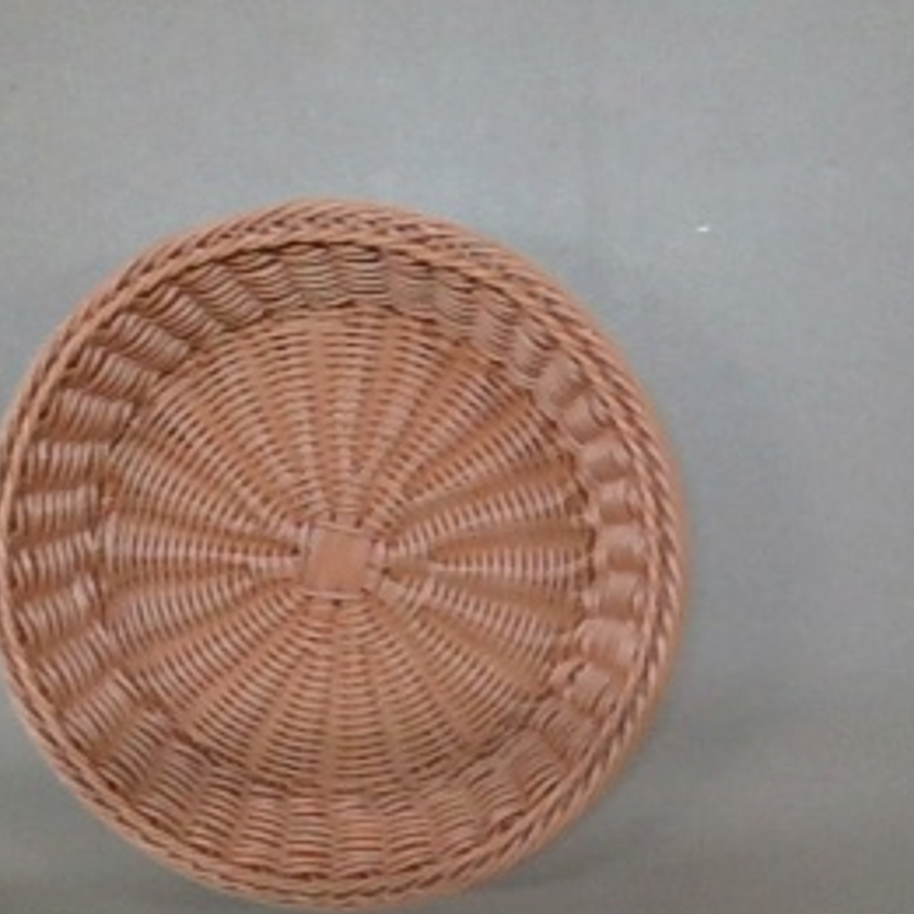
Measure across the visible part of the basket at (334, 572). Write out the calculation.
Physical span ≈ 29.2 cm
Edge pixels: (334, 204), (334, 908)
Span in pixels = 908 - 204 = 704 px
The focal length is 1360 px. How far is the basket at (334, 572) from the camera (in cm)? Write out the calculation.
Distance from the camera = focal length * physical span / span in pixels = 1360 * 29.2 / 704 = 56.4 cm
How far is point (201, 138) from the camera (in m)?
0.58
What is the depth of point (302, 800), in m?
0.62
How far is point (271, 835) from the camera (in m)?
0.60
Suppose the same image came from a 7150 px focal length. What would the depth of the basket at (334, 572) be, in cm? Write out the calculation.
Distance from the camera = focal length * physical span / span in pixels = 7150 * 29.2 / 704 = 296.6 cm
